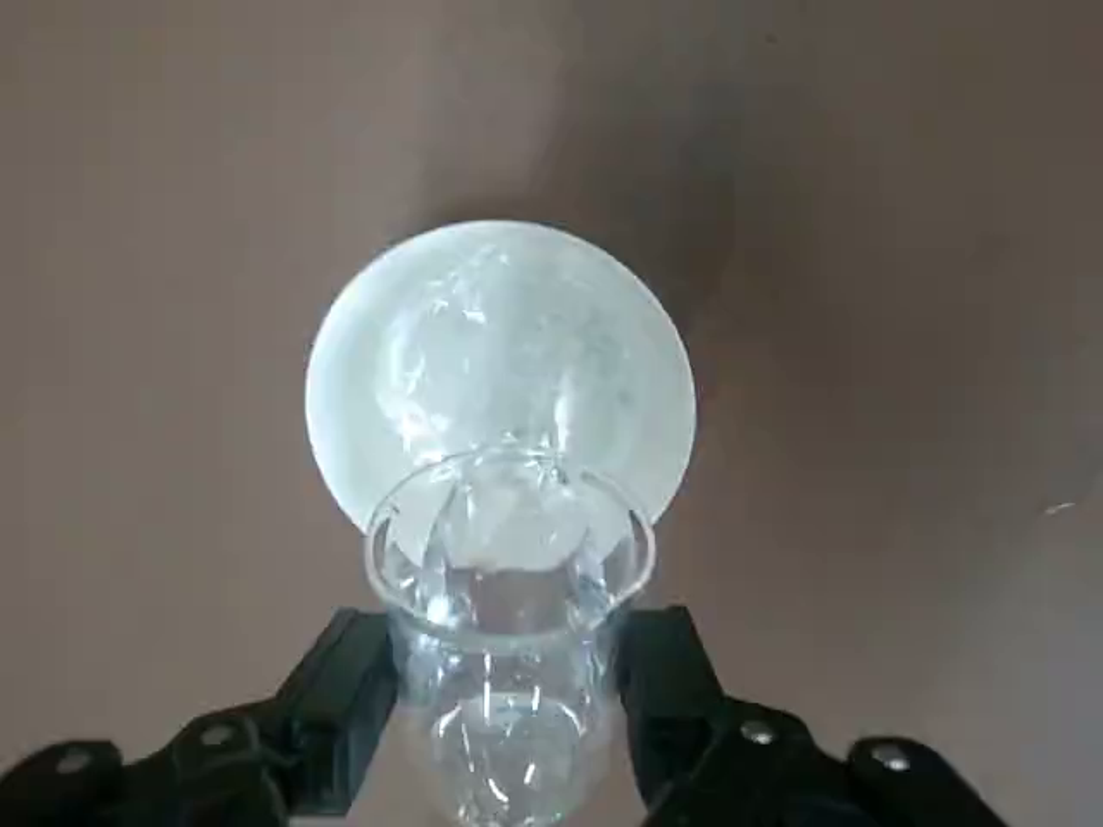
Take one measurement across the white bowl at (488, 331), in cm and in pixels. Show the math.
Actual span ≈ 11.5 cm
Opposite edges: (308, 377), (689, 368)
Span in pixels = √((689 − 308)² + (377 − 368)²) = 381 px
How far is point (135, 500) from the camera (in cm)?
26.2
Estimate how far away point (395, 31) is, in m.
0.21
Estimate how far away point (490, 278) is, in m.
0.22
